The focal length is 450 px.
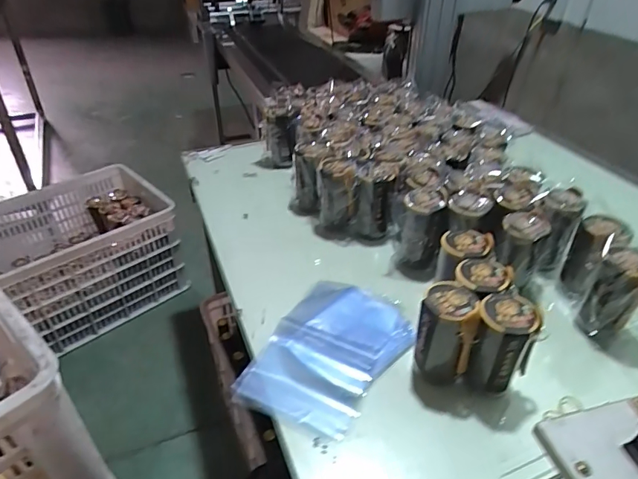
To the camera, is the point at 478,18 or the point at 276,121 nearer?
the point at 276,121

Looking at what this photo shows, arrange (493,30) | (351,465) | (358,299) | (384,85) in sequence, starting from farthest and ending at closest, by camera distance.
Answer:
(493,30) > (384,85) > (358,299) > (351,465)

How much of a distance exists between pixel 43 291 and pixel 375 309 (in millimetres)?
1032

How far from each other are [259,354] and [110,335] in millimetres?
938

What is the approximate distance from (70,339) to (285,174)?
855 mm

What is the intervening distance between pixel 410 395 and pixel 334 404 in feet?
0.342

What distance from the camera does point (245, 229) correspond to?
3.076ft

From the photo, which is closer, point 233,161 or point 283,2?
point 233,161

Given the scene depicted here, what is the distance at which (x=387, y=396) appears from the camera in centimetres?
59.4

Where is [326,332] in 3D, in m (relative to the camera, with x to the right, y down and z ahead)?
(0.010, 0.138, 0.662)

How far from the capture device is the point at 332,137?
0.900 m

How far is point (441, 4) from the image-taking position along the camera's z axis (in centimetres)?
138.6

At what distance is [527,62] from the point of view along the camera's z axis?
5.277 feet

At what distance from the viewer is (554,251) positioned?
762 mm

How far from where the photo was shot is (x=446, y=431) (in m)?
0.562

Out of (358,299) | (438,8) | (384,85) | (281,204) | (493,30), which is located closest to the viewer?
(358,299)

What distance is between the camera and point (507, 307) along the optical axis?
54.6 centimetres

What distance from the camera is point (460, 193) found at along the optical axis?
2.435ft

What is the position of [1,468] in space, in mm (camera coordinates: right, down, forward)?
(-354, 254, 500)

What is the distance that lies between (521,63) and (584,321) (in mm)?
1259

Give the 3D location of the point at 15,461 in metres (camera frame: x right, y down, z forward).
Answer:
(-0.344, 0.252, 0.510)

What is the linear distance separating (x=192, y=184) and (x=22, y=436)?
625 millimetres

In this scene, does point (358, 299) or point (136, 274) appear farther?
point (136, 274)
